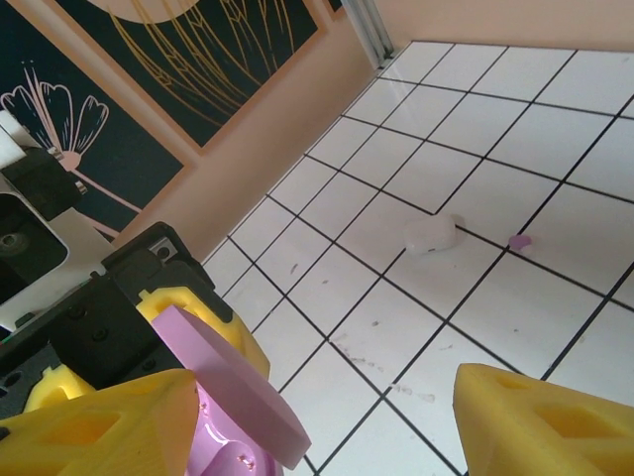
farther target (the small white earbud at (x=430, y=236), the surface at (x=47, y=282)) = small white earbud at (x=430, y=236)
the surface at (x=459, y=177) distance to camera (cm) = 49.9
which farther the surface at (x=44, y=204) or the surface at (x=589, y=112) = surface at (x=589, y=112)
